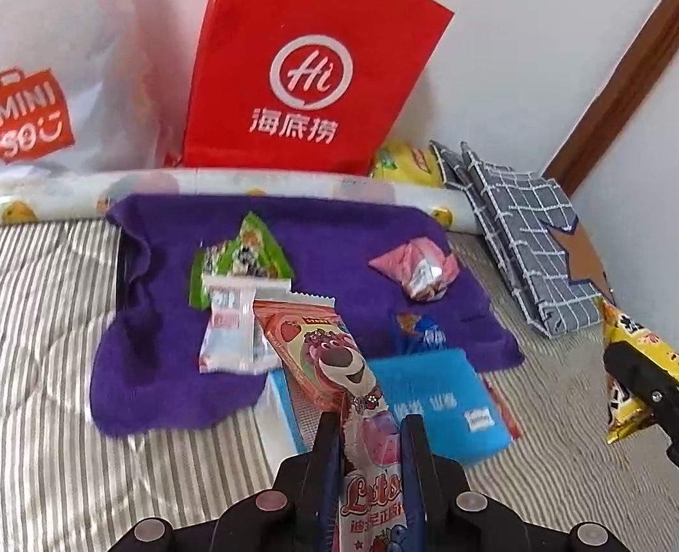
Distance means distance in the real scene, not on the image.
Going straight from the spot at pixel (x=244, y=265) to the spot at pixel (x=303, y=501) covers 24.7cm.
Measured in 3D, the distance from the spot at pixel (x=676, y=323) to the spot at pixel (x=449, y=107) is 53.3cm.
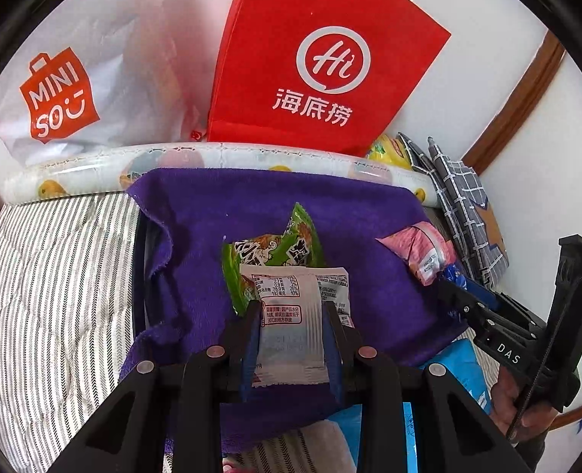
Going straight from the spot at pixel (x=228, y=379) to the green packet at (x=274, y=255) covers 9.2cm.
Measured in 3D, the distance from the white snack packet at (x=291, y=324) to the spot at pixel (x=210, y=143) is 18.2cm.
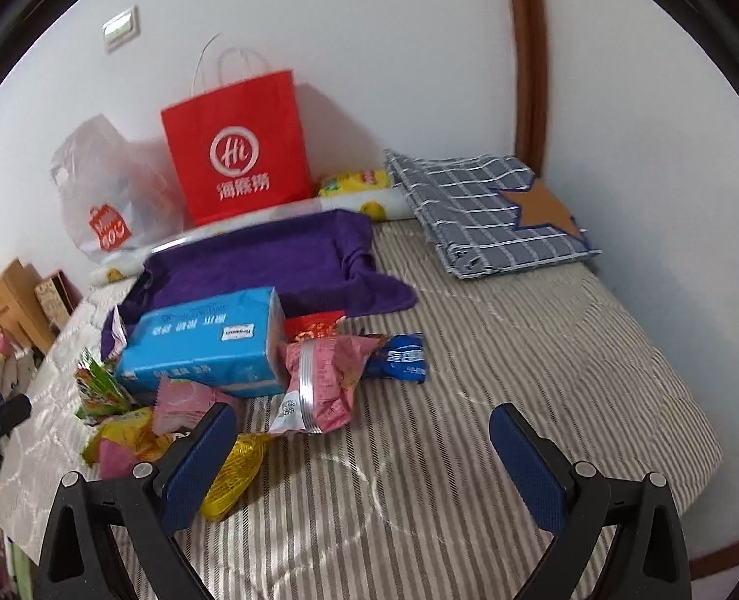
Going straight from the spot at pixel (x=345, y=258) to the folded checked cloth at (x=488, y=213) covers 23.3cm.
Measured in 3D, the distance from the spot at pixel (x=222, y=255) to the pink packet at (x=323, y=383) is 35.1cm.
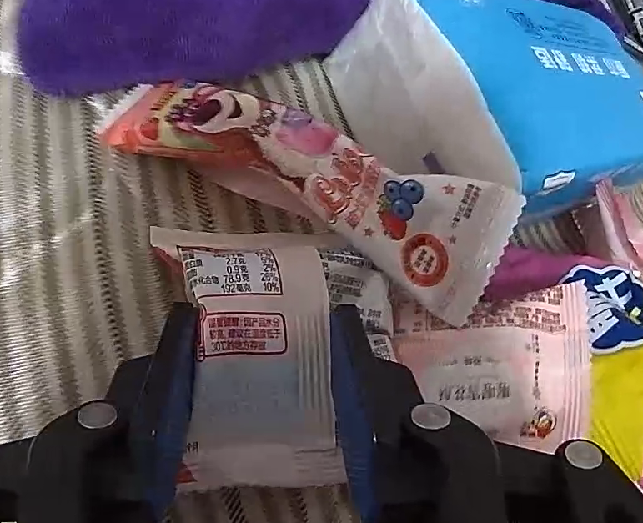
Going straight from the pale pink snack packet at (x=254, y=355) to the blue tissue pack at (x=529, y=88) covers 11.3cm.
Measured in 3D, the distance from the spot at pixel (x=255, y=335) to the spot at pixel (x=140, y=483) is 5.5cm.
